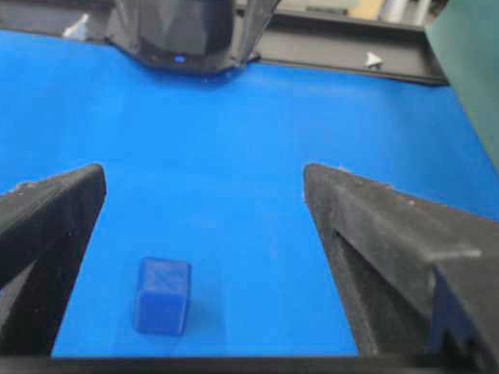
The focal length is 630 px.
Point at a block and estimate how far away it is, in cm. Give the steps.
Location: (163, 294)
Edges: (158, 335), (166, 259)
Size in pixels = sqrt((166 - 158)**2 + (335 - 259)**2) = 76 px
Actual size ~ 5.5 cm
Depth = focal length * actual size / size in pixels = 630 * 5.5 / 76 = 45.6 cm
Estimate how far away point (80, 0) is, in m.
0.902
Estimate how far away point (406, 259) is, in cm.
10.2
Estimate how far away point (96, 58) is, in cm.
76.6
